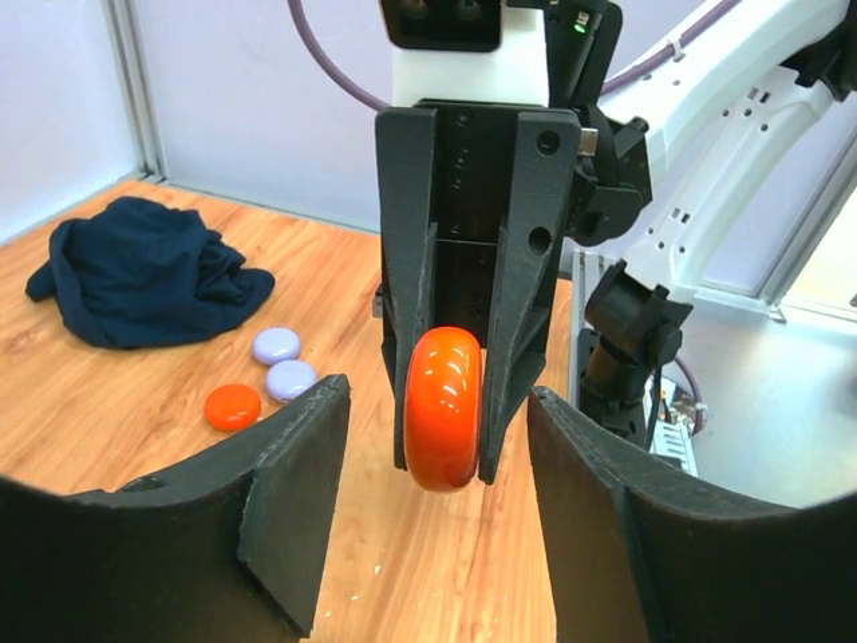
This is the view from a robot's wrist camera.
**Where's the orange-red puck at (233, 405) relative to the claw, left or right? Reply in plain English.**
Left for the orange-red puck at (233, 405).

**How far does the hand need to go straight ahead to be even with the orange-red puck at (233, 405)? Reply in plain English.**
Estimated 0.163 m.

